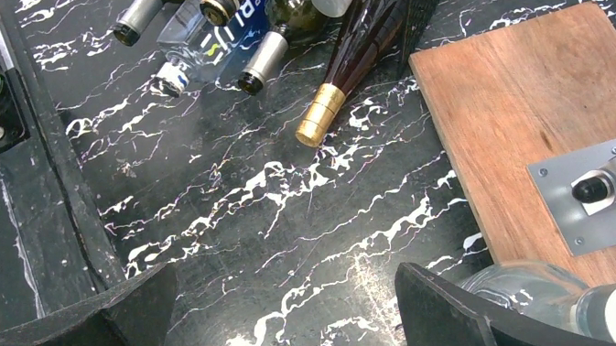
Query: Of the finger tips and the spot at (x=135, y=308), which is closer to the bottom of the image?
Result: the spot at (x=135, y=308)
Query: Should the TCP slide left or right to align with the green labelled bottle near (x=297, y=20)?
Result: right
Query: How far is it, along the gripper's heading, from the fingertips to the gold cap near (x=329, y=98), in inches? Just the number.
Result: 11.0
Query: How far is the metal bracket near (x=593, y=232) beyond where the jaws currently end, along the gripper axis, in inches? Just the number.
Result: 5.7
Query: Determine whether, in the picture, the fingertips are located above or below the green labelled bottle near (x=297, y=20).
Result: below
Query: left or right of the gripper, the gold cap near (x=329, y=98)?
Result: right
